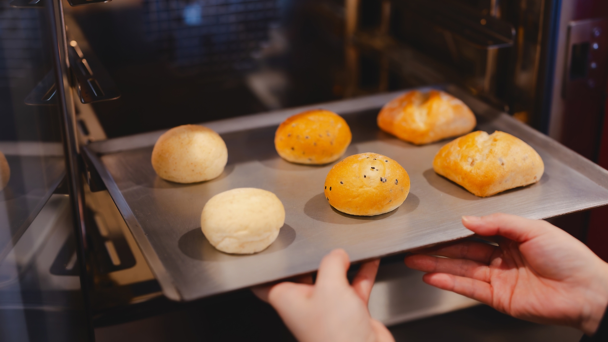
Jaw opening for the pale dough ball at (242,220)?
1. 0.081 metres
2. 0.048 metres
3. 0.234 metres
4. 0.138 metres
1

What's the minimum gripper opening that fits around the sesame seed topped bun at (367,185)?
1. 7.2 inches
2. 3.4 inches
2

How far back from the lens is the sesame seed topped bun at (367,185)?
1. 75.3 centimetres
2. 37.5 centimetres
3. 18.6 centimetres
1

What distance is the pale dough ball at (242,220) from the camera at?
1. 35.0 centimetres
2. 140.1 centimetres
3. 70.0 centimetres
3

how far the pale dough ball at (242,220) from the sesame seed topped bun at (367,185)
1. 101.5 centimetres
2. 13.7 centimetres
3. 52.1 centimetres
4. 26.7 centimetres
2

